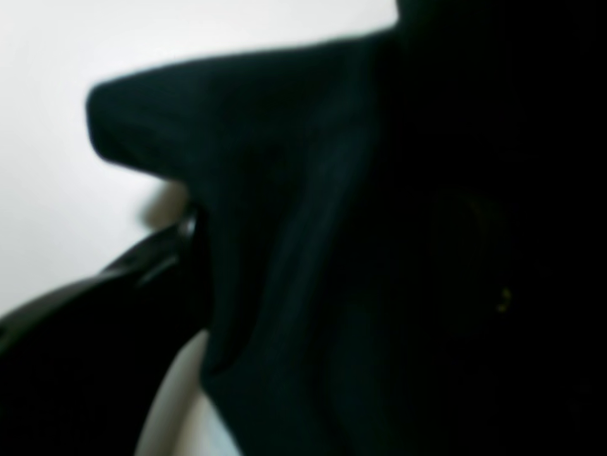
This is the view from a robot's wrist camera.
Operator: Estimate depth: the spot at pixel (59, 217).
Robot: It's roughly 4.5 in from the lens.
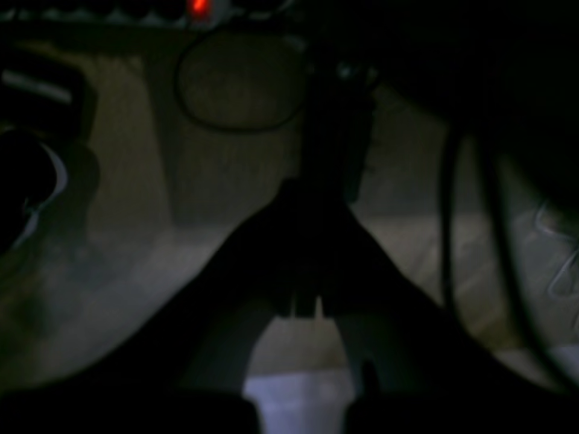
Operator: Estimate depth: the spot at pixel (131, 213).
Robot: It's roughly 27.8 in from the lens.
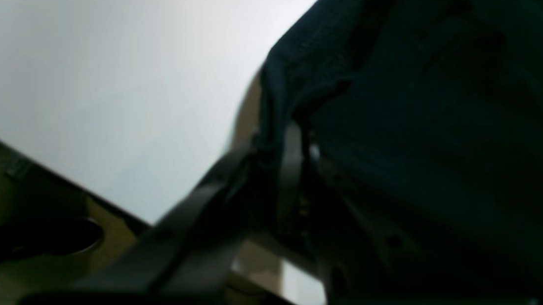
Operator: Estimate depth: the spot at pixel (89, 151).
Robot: It's roughly 4.4 in from the lens.
